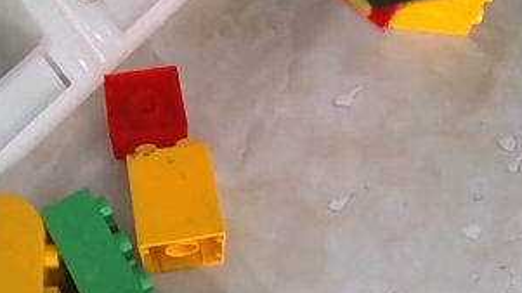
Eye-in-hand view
<question>If the image were rotated 180 degrees, which side would the orange brick at (x=177, y=203) be on, left or right?</question>
<answer>right</answer>
<question>Is there more horizontal room between the orange brick at (x=177, y=203) and the right edge of the photo than between it and the left edge?</question>
<answer>yes</answer>
